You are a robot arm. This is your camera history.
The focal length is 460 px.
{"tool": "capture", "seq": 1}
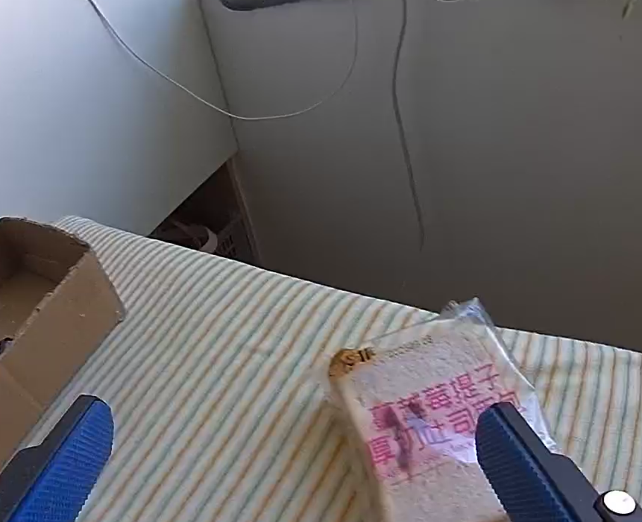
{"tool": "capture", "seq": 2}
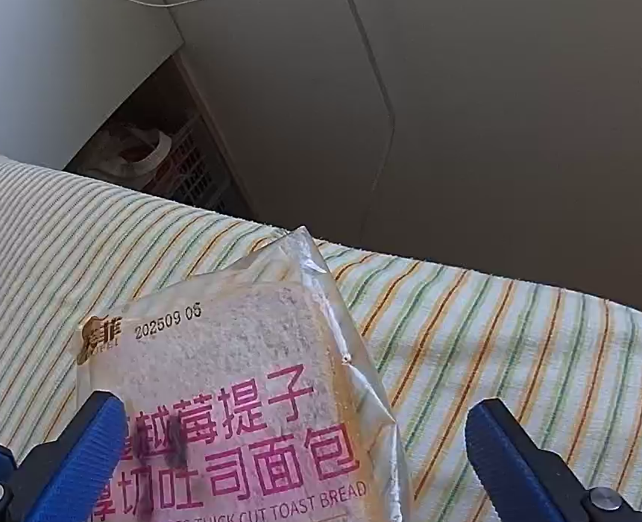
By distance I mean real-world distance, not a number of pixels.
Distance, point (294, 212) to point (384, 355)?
27.4 inches
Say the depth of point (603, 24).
12.3 inches
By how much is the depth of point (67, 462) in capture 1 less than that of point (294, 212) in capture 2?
29.7 inches
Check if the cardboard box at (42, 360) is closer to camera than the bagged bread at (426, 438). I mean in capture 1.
no
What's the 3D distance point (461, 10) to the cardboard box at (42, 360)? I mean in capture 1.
20.3 inches
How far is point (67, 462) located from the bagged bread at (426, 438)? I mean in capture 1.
5.9 inches
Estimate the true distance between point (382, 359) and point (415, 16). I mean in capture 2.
15.2 inches
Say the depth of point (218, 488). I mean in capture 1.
8.5 inches
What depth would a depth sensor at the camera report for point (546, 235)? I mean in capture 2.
21.4 inches
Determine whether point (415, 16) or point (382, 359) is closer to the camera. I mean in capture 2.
point (382, 359)
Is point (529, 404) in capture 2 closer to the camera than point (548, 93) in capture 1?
yes
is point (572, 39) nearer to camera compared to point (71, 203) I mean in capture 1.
yes
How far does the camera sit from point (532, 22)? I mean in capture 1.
16.3 inches
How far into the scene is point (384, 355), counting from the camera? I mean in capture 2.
5.9 inches
